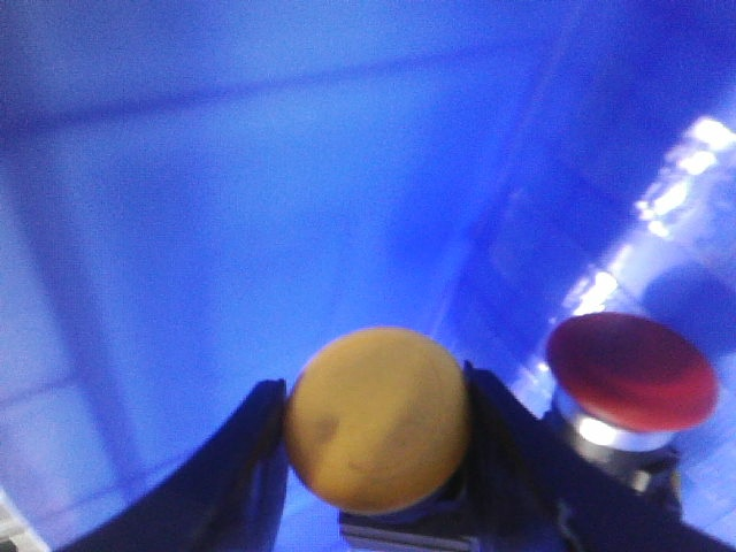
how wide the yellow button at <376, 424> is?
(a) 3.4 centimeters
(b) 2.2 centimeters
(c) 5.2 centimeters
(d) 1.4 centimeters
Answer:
a
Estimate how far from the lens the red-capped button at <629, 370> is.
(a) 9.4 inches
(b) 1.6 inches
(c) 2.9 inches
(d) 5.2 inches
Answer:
d
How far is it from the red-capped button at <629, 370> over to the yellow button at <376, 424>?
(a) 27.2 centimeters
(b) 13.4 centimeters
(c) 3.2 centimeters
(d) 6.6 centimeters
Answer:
d
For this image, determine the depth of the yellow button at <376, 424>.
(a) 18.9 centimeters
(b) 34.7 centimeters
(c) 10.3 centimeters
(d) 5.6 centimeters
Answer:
c
